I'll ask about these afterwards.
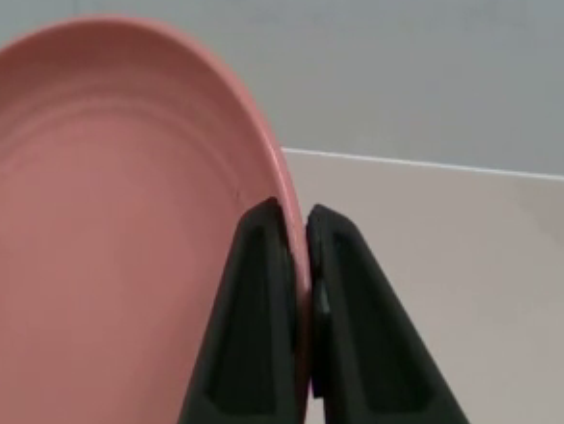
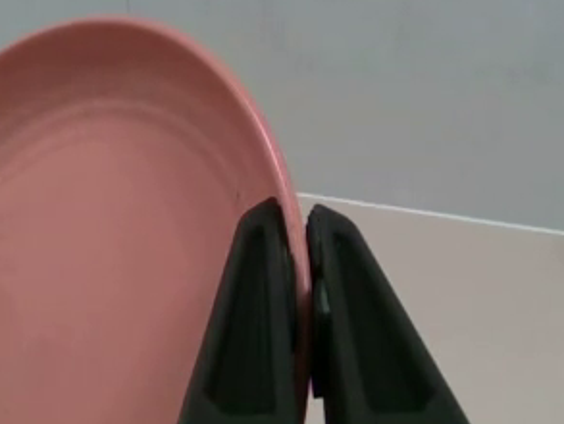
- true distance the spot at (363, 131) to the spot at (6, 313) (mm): 643
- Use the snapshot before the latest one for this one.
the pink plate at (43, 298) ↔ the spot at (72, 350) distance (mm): 17
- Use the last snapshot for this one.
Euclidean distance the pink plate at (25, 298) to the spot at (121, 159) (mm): 45
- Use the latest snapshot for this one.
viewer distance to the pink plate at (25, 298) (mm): 159
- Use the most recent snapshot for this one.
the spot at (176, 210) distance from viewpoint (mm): 142
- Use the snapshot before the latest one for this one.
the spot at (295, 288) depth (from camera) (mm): 102
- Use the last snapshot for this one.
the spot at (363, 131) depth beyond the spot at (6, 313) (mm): 608
